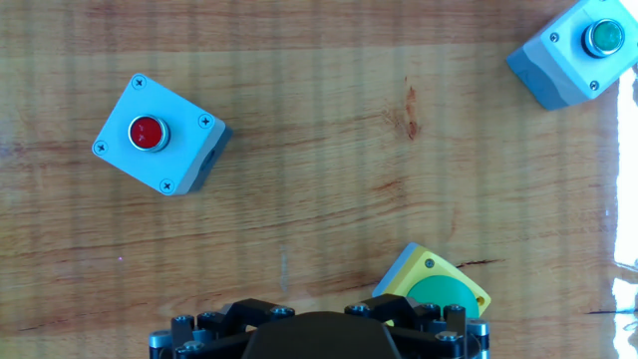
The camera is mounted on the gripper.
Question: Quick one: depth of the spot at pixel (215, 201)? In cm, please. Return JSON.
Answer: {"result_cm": 44.5}

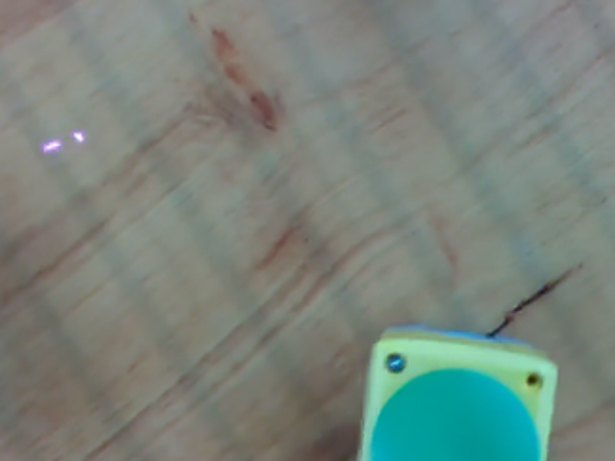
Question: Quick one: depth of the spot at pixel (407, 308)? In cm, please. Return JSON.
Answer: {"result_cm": 38.6}

